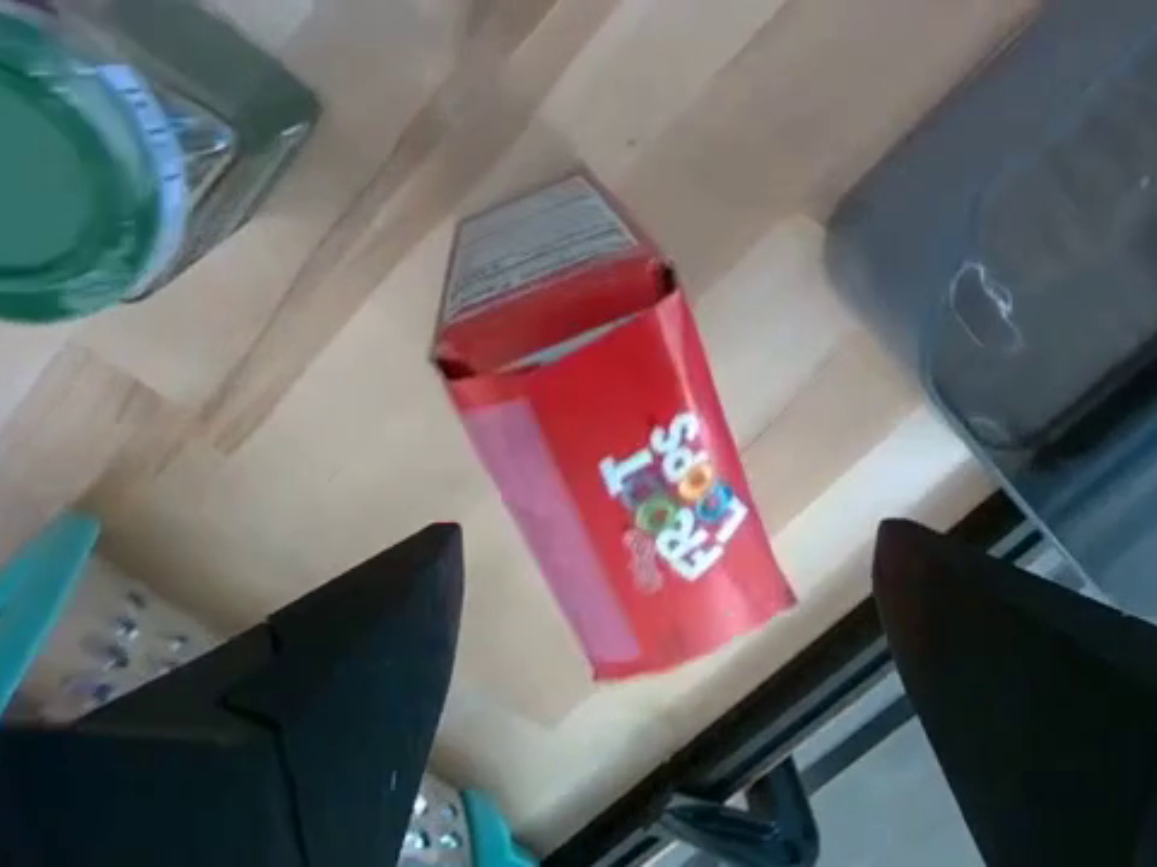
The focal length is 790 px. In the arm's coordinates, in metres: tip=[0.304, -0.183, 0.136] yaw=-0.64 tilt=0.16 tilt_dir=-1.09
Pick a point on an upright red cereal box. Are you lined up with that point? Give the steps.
Upright red cereal box: at (623, 521)
Spot straight below the gripper: (661, 494)
Gap right in the picture ≈ -0.006 m
Gap up in the picture ≈ -0.004 m
Picture right, in the arm's axes = (cos(yaw), sin(yaw)) = (cos(-0.64), sin(-0.64)) = (0.802, -0.597)
Picture up, in the arm's axes = (-sin(yaw), cos(yaw)) = (0.597, 0.802)
Move = gap right · picture right + gap up · picture up = -0.006 · (0.802, -0.597) + (-0.004) · (0.597, 0.802) = (-0.007, 0.000) m
Target = tip + move = (0.304, -0.183) + (-0.007, 0.000) = (0.297, -0.183) m
Distance to move = √((-0.007)² + 0.000²) = 0.007 m
Lined up (within 0.02 m)? 0.007 < 0.02, so yes
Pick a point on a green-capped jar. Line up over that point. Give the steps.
Green-capped jar: at (15, 157)
Spot straight below the gripper: (661, 494)
Gap right in the picture ≈ -0.090 m
Gap up in the picture ≈ 0.051 m
Picture right, in the arm's axes = (cos(yaw), sin(yaw)) = (cos(-0.64), sin(-0.64)) = (0.802, -0.597)
Picture up, in the arm's axes = (-sin(yaw), cos(yaw)) = (0.597, 0.802)
Move = gap right · picture right + gap up · picture up = -0.090 · (0.802, -0.597) + 0.051 · (0.597, 0.802) = (-0.042, 0.095) m
Target = tip + move = (0.304, -0.183) + (-0.042, 0.095) = (0.262, -0.088) m
Distance to move = √((-0.042)² + 0.095²) = 0.104 m
Lined up already (within 0.02 m)? 0.104 ≥ 0.02, so no
